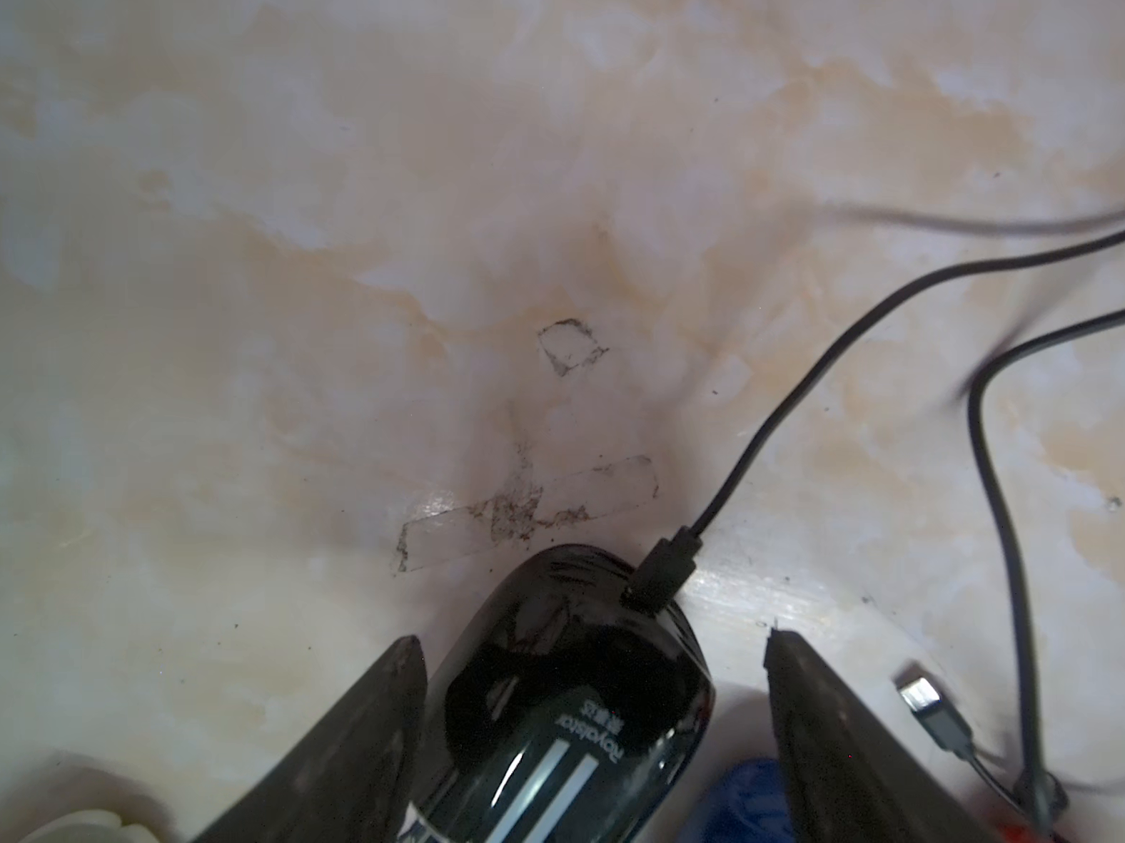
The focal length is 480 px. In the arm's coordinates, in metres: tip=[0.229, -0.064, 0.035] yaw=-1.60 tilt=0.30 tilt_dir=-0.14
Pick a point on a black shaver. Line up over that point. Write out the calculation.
Black shaver: pixel (567, 698)
Going straight down, the gripper lands at: (589, 671)
Gap right in the image ~ -0.004 m
Gap up in the image ~ -0.002 m
Image right, in the arm's axes = (cos(yaw), sin(yaw)) = (cos(-1.60), sin(-1.60)) = (-0.029, -1.000)
Image up, in the arm's axes = (-sin(yaw), cos(yaw)) = (1.000, -0.029)
Move = gap right * image right + gap up * image up = -0.004 * (-0.029, -1.000) + (-0.002) * (1.000, -0.029) = (-0.002, 0.004) m
New position = tip + move = (0.229, -0.064) + (-0.002, 0.004) = (0.227, -0.060) m
Length of the move = sqrt((-0.002)**2 + 0.004**2) = 0.004 m
Lined up to begin with (within 0.02 m)? 0.004 < 0.02, so yes
